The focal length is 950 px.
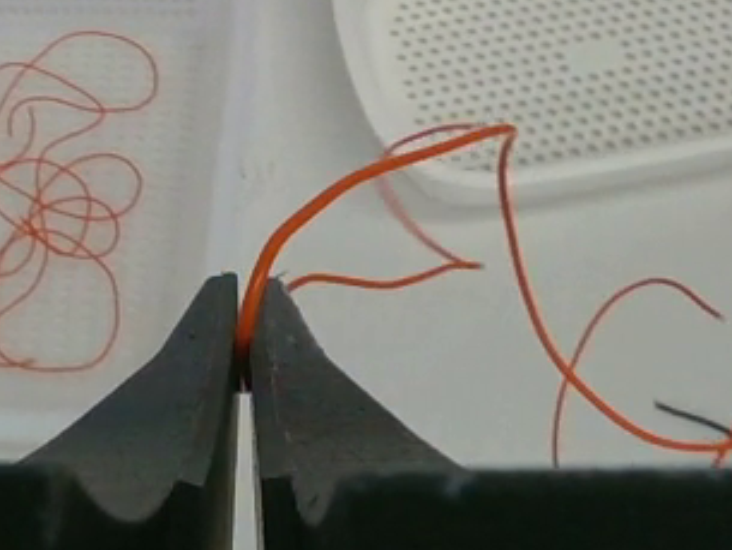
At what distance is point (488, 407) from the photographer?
586mm

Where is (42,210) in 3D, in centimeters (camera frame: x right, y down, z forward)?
(-21.9, -4.3, 61.6)

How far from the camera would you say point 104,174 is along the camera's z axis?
626 millimetres

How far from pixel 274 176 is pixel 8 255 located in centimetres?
18.5

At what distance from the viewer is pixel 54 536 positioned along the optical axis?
3.3cm

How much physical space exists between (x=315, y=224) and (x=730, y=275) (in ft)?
0.860

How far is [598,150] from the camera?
25.36 inches

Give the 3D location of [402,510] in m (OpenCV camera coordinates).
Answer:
(0.001, 0.008, 0.034)

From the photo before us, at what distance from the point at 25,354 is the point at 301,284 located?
18.1 cm

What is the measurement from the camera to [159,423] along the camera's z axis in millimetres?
87

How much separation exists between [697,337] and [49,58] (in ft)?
1.557

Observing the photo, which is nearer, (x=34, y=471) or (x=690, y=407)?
(x=34, y=471)

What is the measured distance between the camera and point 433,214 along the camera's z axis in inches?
24.72

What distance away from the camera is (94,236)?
610 mm

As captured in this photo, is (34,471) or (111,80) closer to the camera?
(34,471)

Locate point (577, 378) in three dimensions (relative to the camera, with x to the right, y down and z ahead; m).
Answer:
(0.125, 0.061, 0.593)

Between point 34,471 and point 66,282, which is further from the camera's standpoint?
point 66,282

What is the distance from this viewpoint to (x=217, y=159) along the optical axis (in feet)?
1.739

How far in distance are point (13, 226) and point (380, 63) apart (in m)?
0.278

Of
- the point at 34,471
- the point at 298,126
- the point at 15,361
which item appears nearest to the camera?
the point at 34,471

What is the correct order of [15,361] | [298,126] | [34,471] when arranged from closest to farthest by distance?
[34,471]
[15,361]
[298,126]

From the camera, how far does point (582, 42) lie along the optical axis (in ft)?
2.206

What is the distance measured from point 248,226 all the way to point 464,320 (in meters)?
0.152
